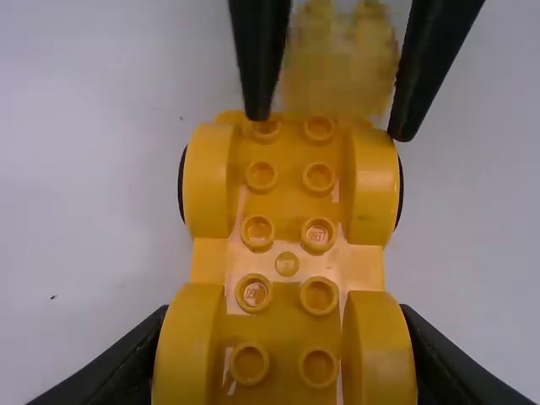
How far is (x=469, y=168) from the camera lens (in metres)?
0.12

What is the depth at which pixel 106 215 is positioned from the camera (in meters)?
0.12

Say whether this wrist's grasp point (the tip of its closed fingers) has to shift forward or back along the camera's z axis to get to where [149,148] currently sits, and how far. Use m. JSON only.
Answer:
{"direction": "forward", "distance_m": 0.028}

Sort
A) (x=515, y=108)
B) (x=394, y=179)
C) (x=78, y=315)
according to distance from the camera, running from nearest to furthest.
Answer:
1. (x=394, y=179)
2. (x=78, y=315)
3. (x=515, y=108)

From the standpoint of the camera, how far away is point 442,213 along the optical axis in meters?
0.11

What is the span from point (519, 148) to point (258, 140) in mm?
97

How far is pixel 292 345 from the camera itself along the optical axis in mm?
69

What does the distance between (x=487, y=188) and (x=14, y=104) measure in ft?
0.60

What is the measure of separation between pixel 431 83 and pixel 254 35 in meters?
0.04

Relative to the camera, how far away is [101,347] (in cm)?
10.1

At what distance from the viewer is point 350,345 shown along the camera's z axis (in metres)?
0.08

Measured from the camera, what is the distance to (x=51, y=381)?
0.10 metres

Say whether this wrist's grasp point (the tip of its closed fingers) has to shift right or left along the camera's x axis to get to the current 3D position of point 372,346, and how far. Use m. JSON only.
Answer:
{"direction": "right", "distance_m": 0.020}

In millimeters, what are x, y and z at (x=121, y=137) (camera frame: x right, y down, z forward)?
(-59, -26, 124)

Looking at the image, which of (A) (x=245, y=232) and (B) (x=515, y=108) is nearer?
(A) (x=245, y=232)

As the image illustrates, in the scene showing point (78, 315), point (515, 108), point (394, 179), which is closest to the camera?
point (394, 179)

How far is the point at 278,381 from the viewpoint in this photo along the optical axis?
0.08 meters

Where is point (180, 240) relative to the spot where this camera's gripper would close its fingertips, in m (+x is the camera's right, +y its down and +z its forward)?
(-0.033, -0.023, 0.017)

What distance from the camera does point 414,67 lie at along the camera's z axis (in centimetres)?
7.1

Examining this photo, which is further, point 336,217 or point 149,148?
point 149,148

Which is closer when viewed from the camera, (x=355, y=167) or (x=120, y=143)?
(x=355, y=167)

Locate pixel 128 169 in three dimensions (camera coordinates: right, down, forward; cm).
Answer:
(-5.4, -1.3, 12.0)

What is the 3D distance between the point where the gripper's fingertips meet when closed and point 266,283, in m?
0.02

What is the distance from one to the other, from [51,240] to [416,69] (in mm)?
123

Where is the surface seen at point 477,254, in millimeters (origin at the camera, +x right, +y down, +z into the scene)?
(66, 16, 108)

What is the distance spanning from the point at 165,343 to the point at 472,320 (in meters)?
0.09

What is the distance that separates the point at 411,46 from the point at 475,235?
0.07 meters
